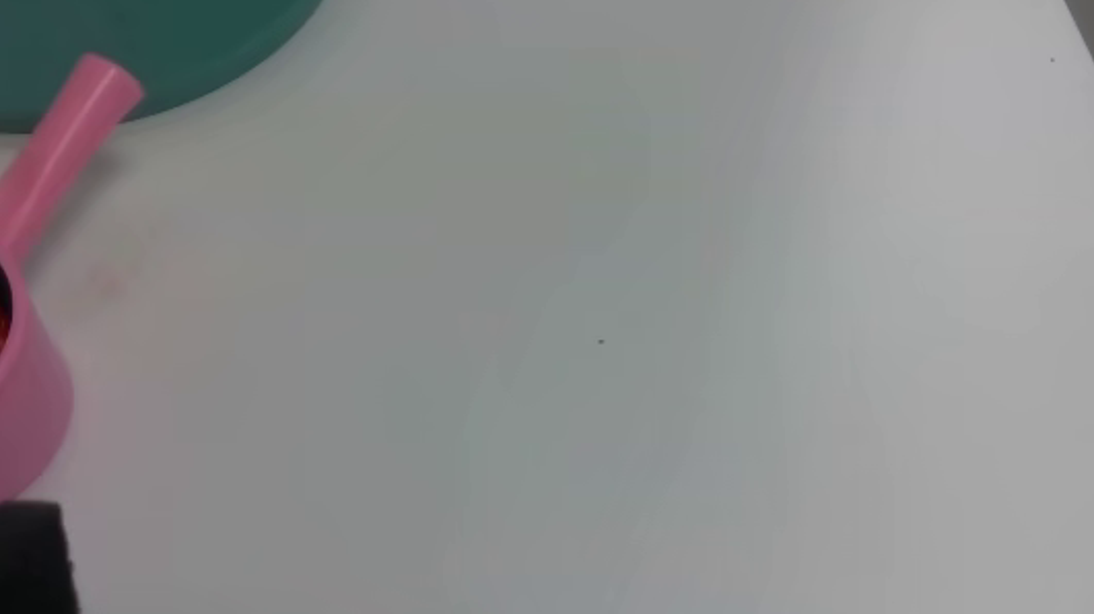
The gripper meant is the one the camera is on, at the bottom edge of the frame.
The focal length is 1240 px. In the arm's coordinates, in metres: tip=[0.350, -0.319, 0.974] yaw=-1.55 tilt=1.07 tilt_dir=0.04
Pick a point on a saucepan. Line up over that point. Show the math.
Saucepan: at (3, 402)
Spot straight below the gripper: below the picture
Offset right in the picture ≈ -0.173 m
Offset up in the picture ≈ 0.149 m
Picture right, in the arm's axes = (cos(yaw), sin(yaw)) = (cos(-1.55), sin(-1.55)) = (0.021, -1.000)
Picture up, in the arm's axes = (-sin(yaw), cos(yaw)) = (1.000, 0.021)
Move = offset right · picture right + offset up · picture up = -0.173 · (0.021, -1.000) + 0.149 · (1.000, 0.021) = (0.145, 0.176) m
New position = tip + move = (0.350, -0.319) + (0.145, 0.176) = (0.495, -0.143) m
Length of the move = √(0.145² + 0.176²) = 0.228 m
Lined up already (within 0.02 m)? 0.228 ≥ 0.02, so no
